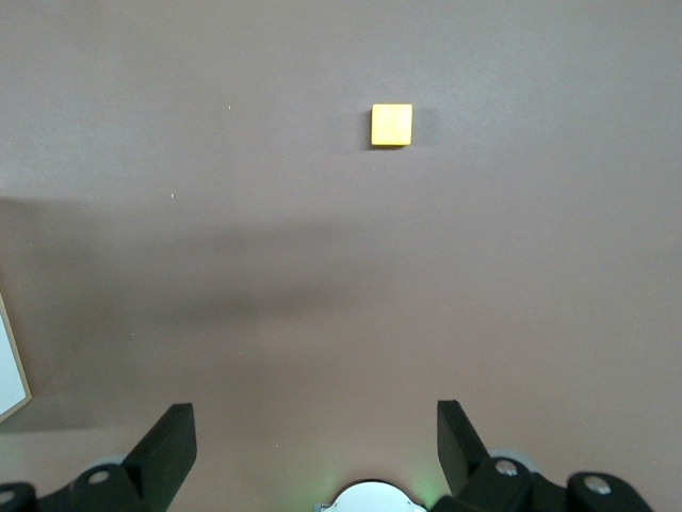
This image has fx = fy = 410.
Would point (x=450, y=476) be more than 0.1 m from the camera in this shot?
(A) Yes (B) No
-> A
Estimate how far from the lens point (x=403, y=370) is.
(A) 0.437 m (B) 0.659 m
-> B
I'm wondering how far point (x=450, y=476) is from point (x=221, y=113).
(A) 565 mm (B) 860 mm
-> A
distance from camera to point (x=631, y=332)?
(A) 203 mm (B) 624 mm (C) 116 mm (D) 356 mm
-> B
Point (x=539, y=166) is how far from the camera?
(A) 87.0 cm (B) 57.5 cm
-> B
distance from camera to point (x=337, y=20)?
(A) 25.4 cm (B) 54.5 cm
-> B
